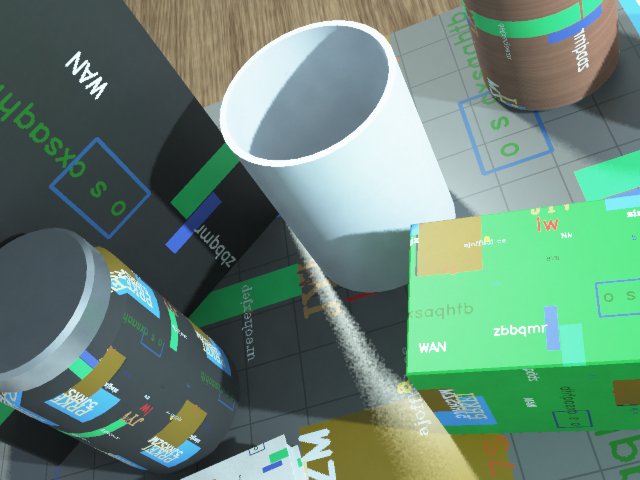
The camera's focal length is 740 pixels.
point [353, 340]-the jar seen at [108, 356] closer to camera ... jar seen at [108, 356]
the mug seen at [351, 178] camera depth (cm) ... 30.5
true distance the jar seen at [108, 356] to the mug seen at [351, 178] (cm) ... 12.0
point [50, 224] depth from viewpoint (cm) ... 32.8
